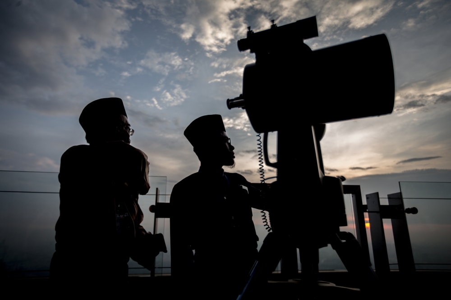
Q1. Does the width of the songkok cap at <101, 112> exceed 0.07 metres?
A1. yes

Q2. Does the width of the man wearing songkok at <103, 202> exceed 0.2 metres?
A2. yes

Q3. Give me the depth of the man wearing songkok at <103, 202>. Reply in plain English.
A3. The distance between the camera and the man wearing songkok at <103, 202> comes out to 1.25 metres.

